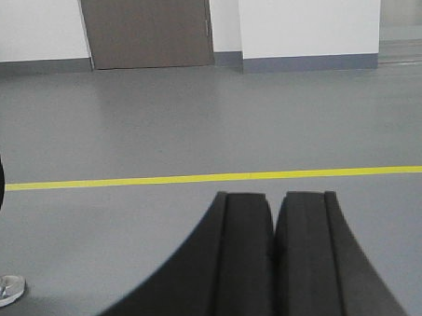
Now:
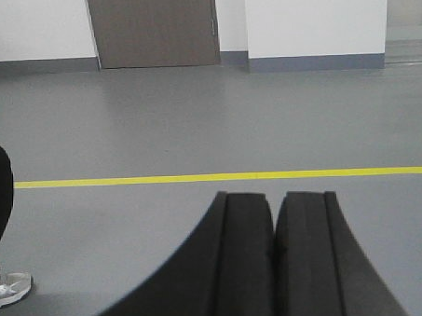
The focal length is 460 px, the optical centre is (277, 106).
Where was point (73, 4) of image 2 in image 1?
[66, 4]
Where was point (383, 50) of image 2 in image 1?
[377, 50]
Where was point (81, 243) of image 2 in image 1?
[75, 245]
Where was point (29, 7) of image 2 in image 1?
[21, 8]
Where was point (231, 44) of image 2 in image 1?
[225, 44]
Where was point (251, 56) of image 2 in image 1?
[245, 56]
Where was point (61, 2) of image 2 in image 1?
[54, 2]
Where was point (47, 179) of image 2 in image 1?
[41, 180]
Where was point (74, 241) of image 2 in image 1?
[67, 243]
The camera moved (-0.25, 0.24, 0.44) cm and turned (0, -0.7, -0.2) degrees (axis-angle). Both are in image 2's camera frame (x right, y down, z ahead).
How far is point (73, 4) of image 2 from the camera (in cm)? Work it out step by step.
Same point in image 1: (66, 4)
Lens distortion: small
With the camera's turn undone = (66, 4) rotated by (0, 0.7, 0.2) degrees = (73, 4)
Shift in x = 73 - 73 = 0 px, too small to triangulate
Depth ≈ 333.4 cm
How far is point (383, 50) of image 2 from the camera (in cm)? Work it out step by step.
Same point in image 1: (377, 50)
Lens distortion: small
With the camera's turn undone = (377, 50) rotated by (0, 0.7, 0.2) degrees = (383, 50)
Shift in x = 383 - 383 = 0 px, too small to triangulate
Depth ≈ 318.8 cm
